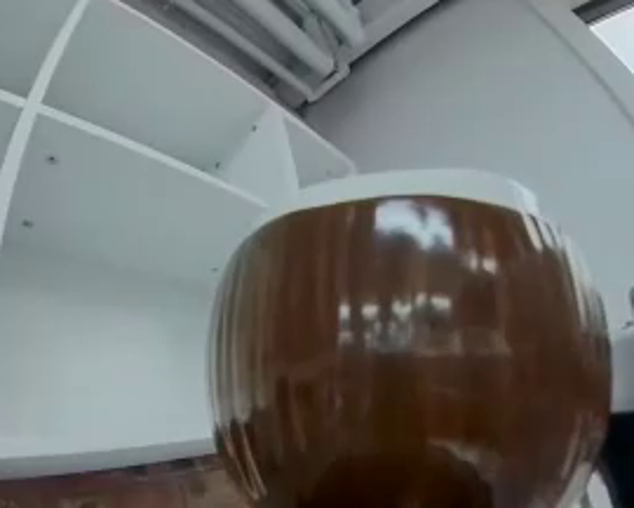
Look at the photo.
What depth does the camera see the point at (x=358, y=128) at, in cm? 146.7 centimeters
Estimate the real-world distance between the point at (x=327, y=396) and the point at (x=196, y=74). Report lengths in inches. 29.1 inches
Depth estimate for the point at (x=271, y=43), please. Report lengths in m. 1.296 meters
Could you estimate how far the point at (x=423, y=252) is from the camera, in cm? 6.6 centimeters
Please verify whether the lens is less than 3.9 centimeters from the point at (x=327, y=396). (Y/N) N
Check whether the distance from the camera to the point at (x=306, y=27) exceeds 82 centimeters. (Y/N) Y
